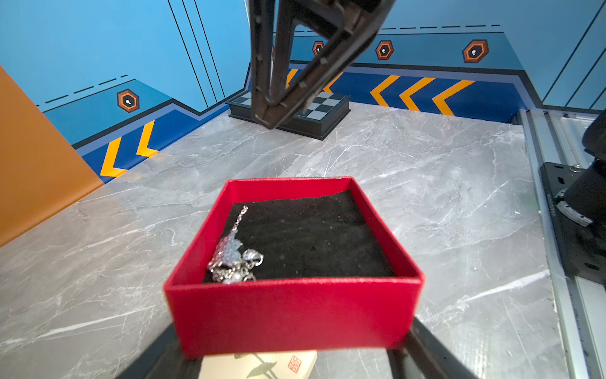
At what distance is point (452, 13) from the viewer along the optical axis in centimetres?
45.7

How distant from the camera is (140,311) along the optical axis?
256 millimetres

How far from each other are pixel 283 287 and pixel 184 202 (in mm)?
379

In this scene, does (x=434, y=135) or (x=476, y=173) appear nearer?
(x=476, y=173)

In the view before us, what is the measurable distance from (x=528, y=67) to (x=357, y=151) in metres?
0.39

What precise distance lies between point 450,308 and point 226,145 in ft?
1.60

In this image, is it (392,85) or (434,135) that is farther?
(392,85)

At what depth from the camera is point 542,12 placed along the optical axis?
1.285 feet

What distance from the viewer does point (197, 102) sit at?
24.54 inches

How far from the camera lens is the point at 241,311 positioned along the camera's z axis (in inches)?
2.53

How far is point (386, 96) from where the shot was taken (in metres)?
0.62

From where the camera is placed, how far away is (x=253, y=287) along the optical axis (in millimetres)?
63

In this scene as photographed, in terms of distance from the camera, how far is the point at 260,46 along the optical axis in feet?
0.36

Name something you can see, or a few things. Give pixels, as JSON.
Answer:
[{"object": "open red box", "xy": [288, 315]}, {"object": "necklace", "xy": [233, 259]}]

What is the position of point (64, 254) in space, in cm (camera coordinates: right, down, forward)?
(-36.0, 10.1, 32.9)

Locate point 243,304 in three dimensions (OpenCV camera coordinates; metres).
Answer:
(-0.016, 0.034, 0.064)

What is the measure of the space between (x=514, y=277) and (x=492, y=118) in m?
0.44

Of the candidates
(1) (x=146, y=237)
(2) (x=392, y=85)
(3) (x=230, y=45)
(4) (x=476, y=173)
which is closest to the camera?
(1) (x=146, y=237)
